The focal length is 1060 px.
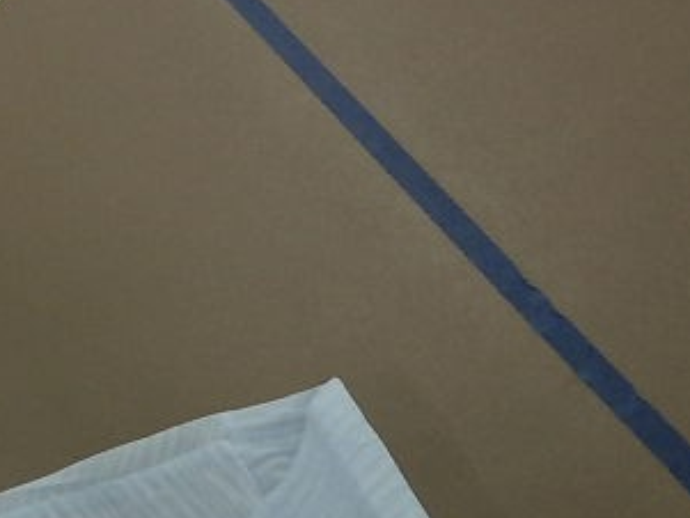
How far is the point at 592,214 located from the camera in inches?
14.25

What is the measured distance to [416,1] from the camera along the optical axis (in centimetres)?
41.7

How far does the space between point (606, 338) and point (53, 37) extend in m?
0.273

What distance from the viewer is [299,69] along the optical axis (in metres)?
0.421

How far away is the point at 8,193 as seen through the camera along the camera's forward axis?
0.439 metres

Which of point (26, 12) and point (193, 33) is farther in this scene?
point (26, 12)

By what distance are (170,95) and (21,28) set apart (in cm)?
9.1

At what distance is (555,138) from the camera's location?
377 mm

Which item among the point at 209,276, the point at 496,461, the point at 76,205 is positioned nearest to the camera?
the point at 496,461

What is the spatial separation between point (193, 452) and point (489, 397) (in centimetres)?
10.4

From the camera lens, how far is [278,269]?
1.271ft

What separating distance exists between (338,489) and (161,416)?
7.7 centimetres

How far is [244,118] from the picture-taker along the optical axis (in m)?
0.419

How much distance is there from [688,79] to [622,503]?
14.5 centimetres

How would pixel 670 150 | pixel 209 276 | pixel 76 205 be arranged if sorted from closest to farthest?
1. pixel 670 150
2. pixel 209 276
3. pixel 76 205

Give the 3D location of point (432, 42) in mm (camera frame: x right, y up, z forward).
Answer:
(32, 80, 408)

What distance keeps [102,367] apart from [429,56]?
6.64 inches

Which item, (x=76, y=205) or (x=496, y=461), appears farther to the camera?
(x=76, y=205)

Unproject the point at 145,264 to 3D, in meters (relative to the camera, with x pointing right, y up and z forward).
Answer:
(-0.077, -0.002, 0.405)

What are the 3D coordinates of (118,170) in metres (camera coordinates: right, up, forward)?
(-0.092, 0.036, 0.427)

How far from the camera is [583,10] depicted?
39.4cm

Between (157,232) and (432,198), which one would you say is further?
(157,232)

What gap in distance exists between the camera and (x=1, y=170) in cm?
44.5
